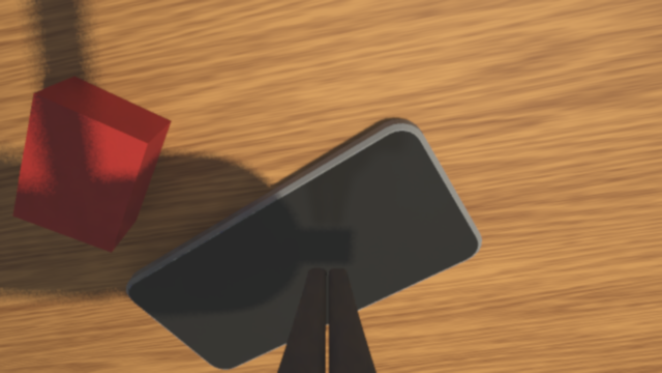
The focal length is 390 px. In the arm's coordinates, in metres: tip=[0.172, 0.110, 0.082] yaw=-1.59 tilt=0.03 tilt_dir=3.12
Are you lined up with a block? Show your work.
Block: pixel (87, 162)
Where the gripper would land: (327, 244)
Error right in the image ≈ -0.080 m
Error up in the image ≈ 0.042 m
Image right, in the arm's axes = (cos(yaw), sin(yaw)) = (cos(-1.59), sin(-1.59)) = (-0.019, -1.000)
Image up, in the arm's axes = (-sin(yaw), cos(yaw)) = (1.000, -0.019)
Move = error right · image right + error up · image up = -0.080 · (-0.019, -1.000) + 0.042 · (1.000, -0.019) = (0.044, 0.079) m
Target = tip + move = (0.172, 0.110) + (0.044, 0.079) = (0.216, 0.189) m
Distance to move = √(0.044² + 0.079²) = 0.090 m
Lined up (within 0.02 m)? 0.090 ≥ 0.02, so no
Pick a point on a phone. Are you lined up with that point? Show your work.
Phone: pixel (303, 225)
Where the gripper would land: (327, 244)
Error right in the image ≈ -0.010 m
Error up in the image ≈ 0.009 m
Image right, in the arm's axes = (cos(yaw), sin(yaw)) = (cos(-1.59), sin(-1.59)) = (-0.019, -1.000)
Image up, in the arm's axes = (-sin(yaw), cos(yaw)) = (1.000, -0.019)
Move = error right · image right + error up · image up = -0.010 · (-0.019, -1.000) + 0.009 · (1.000, -0.019) = (0.009, 0.010) m
Target = tip + move = (0.172, 0.110) + (0.009, 0.010) = (0.181, 0.120) m
Distance to move = √(0.009² + 0.010²) = 0.013 m
Lined up (within 0.02 m)? 0.013 < 0.02, so yes
